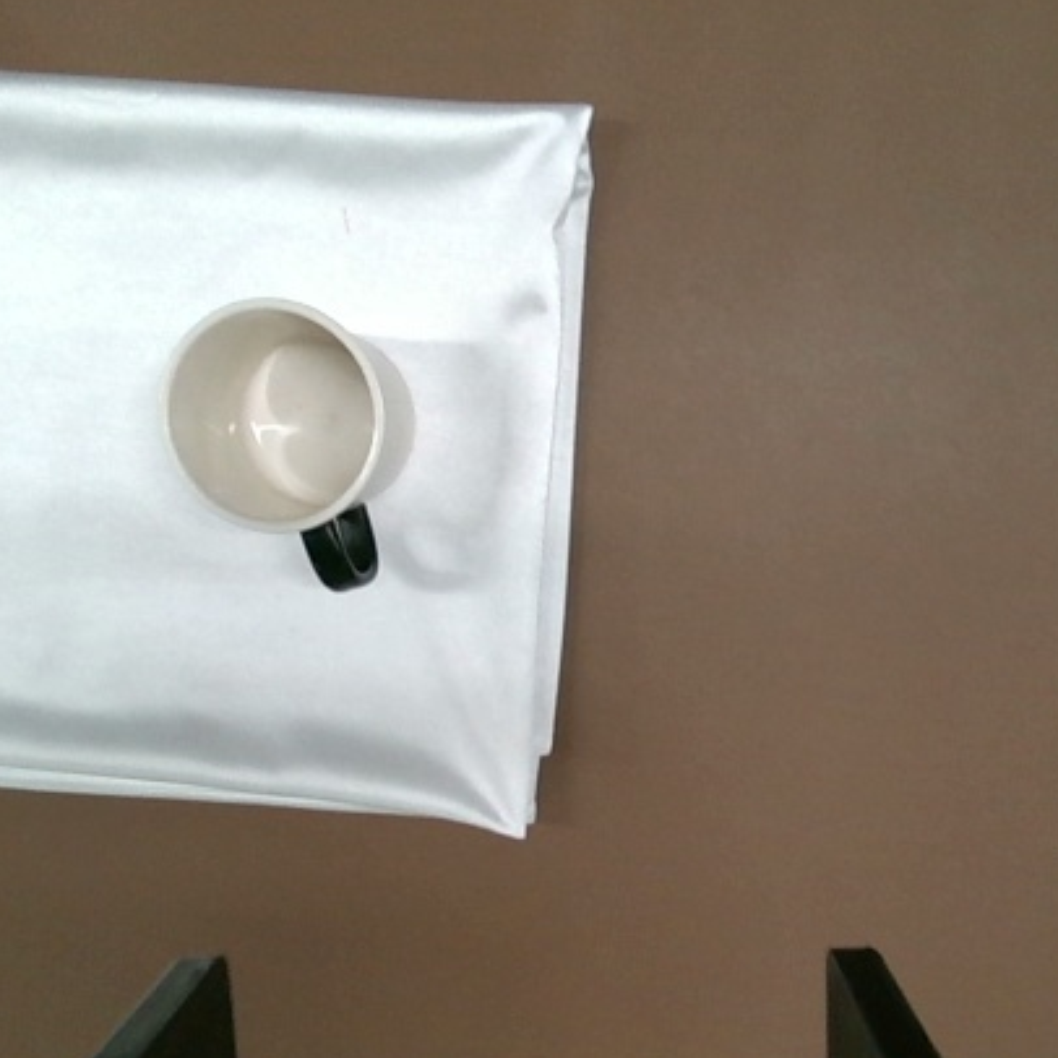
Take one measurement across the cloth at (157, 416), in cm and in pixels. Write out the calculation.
True size ≈ 35.0 cm
Edges: (135, 794), (178, 86)
Size in pixels = √((178 - 135)² + (794 - 86)²) = 709 px
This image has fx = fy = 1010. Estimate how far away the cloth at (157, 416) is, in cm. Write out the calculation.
Depth = focal length × true size / size in pixels = 1010 × 35.0 / 709 = 49.9 cm
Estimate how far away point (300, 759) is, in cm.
51.3
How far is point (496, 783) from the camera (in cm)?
50.6
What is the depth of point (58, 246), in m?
0.489
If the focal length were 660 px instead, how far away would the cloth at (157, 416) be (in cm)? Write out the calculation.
Depth = focal length × true size / size in pixels = 660 × 35.0 / 709 = 32.6 cm
